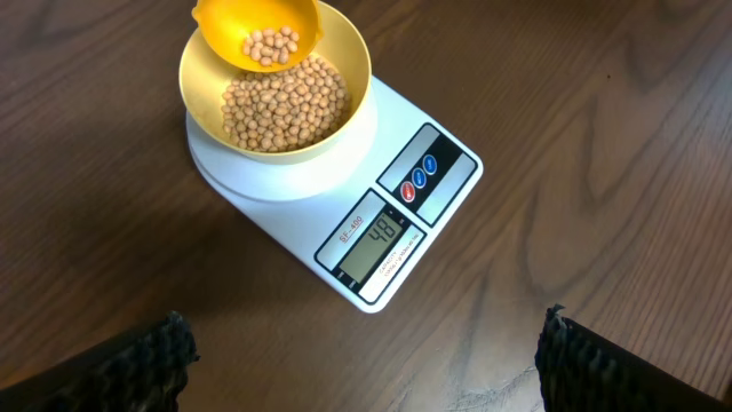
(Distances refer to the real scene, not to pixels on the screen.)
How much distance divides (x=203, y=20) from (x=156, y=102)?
117 millimetres

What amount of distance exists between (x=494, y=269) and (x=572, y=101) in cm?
17.7

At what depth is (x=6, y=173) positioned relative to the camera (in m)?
0.290

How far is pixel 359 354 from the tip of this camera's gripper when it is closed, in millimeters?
186

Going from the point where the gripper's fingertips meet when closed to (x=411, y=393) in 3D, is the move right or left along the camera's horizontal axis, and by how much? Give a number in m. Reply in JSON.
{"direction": "right", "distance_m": 0.031}

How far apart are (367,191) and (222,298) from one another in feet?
0.435

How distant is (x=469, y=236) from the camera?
29.6cm

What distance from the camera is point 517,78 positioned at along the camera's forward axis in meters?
0.342

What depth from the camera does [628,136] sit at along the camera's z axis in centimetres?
33.1

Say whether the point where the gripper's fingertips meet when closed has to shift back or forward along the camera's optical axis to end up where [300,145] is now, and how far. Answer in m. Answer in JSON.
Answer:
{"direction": "forward", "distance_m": 0.160}

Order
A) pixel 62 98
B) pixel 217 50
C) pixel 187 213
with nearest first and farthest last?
pixel 217 50 → pixel 187 213 → pixel 62 98

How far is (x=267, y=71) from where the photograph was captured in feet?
0.838

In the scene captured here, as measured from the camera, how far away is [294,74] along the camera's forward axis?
0.272m

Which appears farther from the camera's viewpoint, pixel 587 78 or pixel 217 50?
pixel 587 78

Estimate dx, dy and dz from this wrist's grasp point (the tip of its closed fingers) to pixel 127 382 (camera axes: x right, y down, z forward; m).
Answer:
(-0.048, 0.002, -0.021)

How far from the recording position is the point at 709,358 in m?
0.279

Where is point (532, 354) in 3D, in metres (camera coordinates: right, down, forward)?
(0.121, 0.109, 0.273)

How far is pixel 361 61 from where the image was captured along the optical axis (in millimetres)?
247

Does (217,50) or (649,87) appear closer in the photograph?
(217,50)

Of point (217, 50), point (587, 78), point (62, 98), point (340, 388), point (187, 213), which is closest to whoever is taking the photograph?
point (217, 50)

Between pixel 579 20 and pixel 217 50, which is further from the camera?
pixel 579 20

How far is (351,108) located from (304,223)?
88 mm

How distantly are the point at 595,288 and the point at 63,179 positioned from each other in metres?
0.428

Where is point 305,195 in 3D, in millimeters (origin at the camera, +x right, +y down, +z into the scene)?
(-44, -8, 261)

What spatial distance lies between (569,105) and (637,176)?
8.5 cm

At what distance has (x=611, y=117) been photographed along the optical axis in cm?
33.6

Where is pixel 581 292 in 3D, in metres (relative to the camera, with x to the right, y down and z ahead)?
(0.166, 0.067, 0.288)
